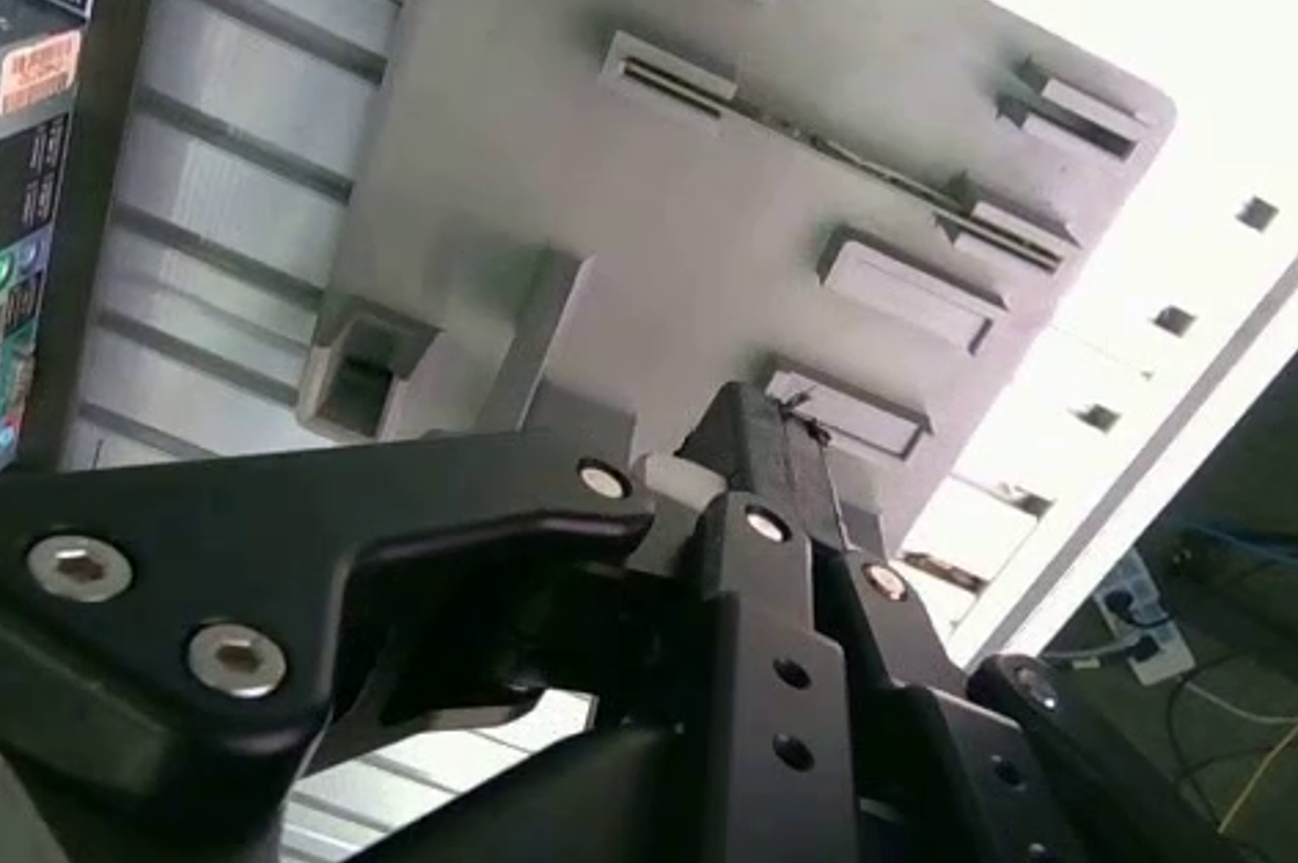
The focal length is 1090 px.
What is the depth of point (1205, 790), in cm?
154.8
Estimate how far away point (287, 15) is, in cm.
31.3
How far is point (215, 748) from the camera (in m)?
0.066
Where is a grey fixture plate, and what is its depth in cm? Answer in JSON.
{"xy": [515, 155], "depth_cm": 32.5}
